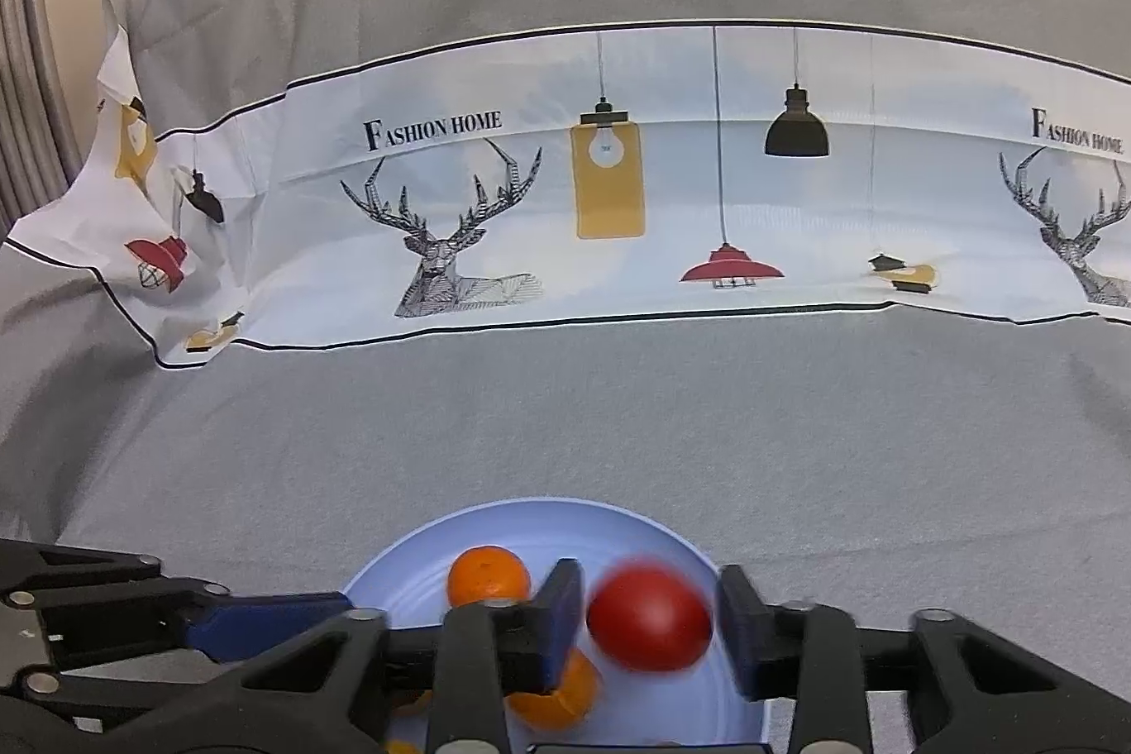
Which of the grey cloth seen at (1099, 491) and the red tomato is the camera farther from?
The grey cloth
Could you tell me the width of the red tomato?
2.8 cm
